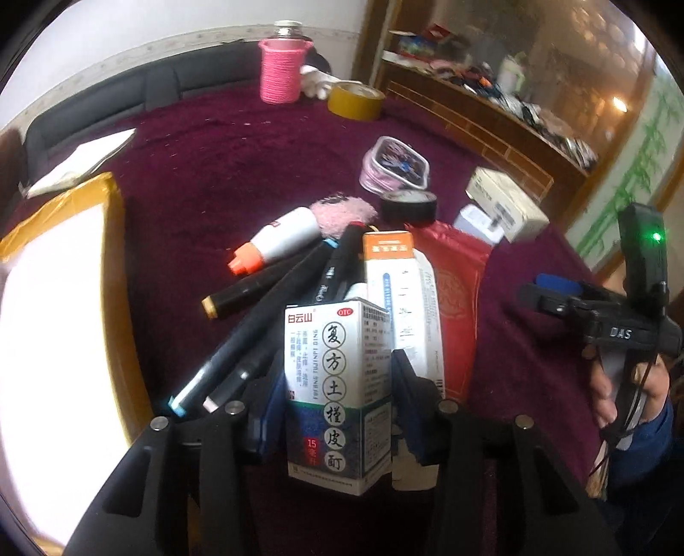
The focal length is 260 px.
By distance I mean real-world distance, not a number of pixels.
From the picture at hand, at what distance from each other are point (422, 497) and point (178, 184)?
0.348 metres

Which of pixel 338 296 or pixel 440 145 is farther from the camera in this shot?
pixel 440 145

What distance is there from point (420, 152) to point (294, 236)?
308 millimetres

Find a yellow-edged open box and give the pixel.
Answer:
(56,321)

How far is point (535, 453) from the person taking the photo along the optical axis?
0.049 meters

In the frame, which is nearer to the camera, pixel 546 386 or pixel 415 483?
pixel 415 483

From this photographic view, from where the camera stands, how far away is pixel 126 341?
0.393 ft

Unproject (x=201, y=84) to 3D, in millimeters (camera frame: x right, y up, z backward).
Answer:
(-701, 1025, -884)

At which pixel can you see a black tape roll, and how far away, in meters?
[408, 205], 0.213 meters

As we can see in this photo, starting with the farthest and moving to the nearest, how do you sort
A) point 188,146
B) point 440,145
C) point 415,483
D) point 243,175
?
1. point 440,145
2. point 188,146
3. point 243,175
4. point 415,483

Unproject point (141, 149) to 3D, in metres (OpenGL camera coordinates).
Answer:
(-0.305, 0.211, -0.272)

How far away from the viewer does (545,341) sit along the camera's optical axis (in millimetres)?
194

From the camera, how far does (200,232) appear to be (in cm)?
19.8

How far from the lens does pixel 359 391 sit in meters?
0.086

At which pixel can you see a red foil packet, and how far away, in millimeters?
(455,294), 168 millimeters

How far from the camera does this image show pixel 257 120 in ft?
1.164

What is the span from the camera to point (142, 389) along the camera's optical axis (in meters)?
0.112

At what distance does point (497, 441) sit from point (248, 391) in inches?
3.43

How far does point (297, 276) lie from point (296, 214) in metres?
0.051

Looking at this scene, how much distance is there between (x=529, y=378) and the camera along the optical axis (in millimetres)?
168
